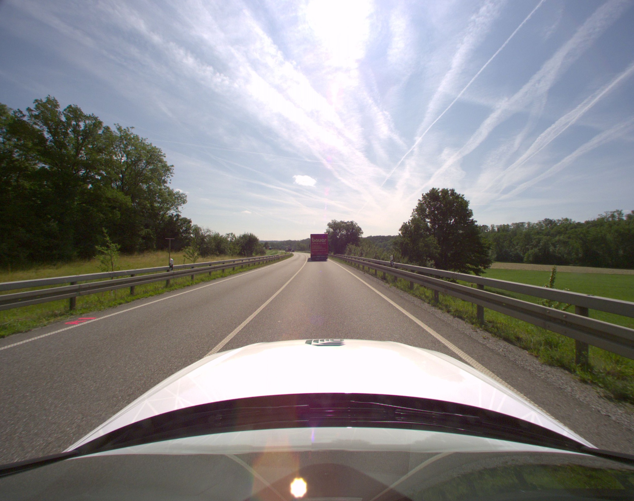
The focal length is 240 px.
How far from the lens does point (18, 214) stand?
25891 millimetres

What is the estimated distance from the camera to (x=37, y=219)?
2706cm

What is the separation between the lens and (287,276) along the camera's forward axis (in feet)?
45.2

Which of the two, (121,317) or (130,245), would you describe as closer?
(121,317)

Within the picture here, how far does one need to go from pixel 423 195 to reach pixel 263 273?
51.0 metres

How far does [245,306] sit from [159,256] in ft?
136

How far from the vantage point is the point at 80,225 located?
32.8 metres

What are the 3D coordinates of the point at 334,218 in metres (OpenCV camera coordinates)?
(3.38, -7.62, 60.17)

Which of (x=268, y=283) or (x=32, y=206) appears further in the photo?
(x=32, y=206)

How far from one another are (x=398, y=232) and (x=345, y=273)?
31.4 meters

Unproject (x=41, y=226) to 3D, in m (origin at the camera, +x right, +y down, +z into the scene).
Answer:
(-31.89, -2.55, 27.00)

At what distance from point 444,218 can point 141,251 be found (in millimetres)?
60891

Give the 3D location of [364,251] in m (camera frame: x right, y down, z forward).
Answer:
(6.83, 0.40, 37.91)

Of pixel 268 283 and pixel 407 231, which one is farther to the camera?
pixel 407 231

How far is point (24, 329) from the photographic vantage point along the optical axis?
4.83 m

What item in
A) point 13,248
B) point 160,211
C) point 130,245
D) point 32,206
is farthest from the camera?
point 160,211

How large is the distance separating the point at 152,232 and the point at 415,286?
5295 centimetres

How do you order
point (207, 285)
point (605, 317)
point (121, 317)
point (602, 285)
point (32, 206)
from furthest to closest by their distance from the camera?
point (602, 285) > point (605, 317) > point (32, 206) > point (207, 285) > point (121, 317)

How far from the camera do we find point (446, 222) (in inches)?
2063

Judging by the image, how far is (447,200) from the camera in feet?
170

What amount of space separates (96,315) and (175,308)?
167cm

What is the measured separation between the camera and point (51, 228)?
27025 millimetres

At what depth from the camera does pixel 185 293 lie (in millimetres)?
8559
